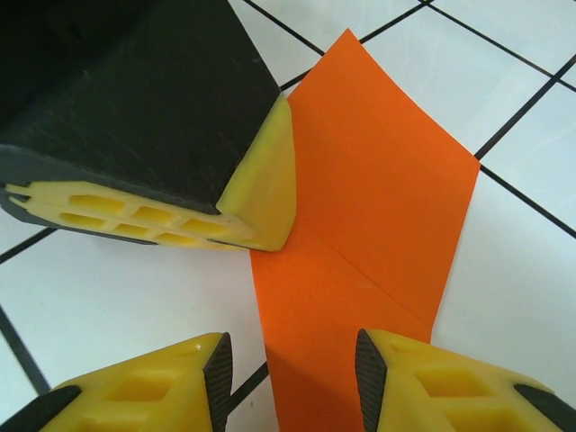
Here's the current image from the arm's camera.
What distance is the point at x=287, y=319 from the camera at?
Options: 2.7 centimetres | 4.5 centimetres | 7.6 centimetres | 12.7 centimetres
12.7 centimetres
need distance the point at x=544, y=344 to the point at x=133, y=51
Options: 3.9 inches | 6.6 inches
6.6 inches
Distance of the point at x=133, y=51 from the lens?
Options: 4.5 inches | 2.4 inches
2.4 inches
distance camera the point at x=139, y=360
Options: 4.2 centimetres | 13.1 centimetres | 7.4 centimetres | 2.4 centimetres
7.4 centimetres
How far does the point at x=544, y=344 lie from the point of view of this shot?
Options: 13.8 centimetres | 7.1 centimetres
13.8 centimetres
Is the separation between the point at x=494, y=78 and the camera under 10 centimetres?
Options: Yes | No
No
